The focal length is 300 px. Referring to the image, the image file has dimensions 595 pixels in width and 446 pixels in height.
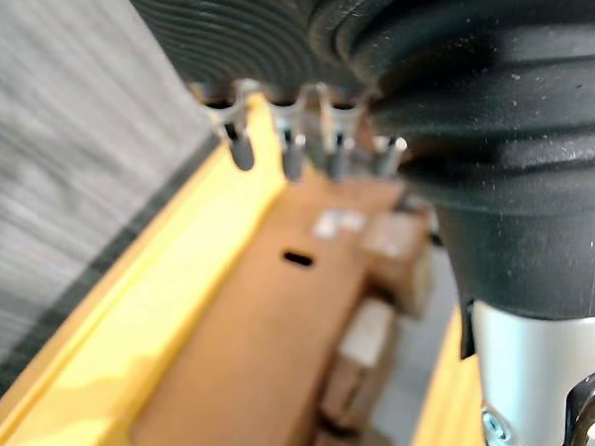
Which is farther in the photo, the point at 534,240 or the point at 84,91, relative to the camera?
the point at 84,91

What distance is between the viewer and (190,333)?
1.816 feet

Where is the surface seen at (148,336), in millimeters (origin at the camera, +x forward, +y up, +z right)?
(496, -191, -249)

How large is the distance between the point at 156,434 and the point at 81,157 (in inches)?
19.50

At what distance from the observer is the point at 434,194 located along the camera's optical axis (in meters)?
0.071

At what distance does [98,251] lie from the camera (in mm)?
611

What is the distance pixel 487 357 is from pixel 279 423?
0.399 metres

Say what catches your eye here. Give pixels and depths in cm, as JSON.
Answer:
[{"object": "brown box", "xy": [270, 347], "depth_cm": 47.7}]

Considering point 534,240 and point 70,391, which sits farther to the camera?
point 70,391

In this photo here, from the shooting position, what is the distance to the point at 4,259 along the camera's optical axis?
0.498m

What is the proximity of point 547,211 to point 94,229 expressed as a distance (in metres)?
0.702

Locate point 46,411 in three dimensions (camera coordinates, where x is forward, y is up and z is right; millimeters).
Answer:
(395, -257, -340)

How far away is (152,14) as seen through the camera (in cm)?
7.6

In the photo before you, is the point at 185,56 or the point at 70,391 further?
the point at 70,391

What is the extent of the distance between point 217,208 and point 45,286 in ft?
1.128

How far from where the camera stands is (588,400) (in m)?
0.102

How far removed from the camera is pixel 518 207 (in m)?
0.062

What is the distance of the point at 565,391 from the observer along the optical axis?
8.7 centimetres
